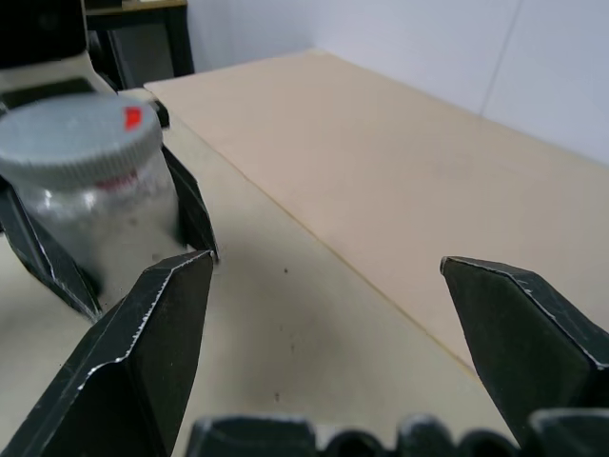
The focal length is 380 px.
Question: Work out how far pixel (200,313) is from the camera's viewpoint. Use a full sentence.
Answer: The depth of pixel (200,313) is 0.089 meters.

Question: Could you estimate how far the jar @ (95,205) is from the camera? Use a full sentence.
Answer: The distance from the camera to the jar @ (95,205) comes out to 0.100 meters.

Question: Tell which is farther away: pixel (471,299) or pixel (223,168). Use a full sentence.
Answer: Comparing pixel (223,168) and pixel (471,299), the more distant object is pixel (223,168).

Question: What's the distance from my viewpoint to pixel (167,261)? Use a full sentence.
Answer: The range from the camera to pixel (167,261) is 0.082 meters.

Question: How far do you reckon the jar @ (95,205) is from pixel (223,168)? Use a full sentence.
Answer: The straight-line distance between the jar @ (95,205) and pixel (223,168) is 0.370 meters.

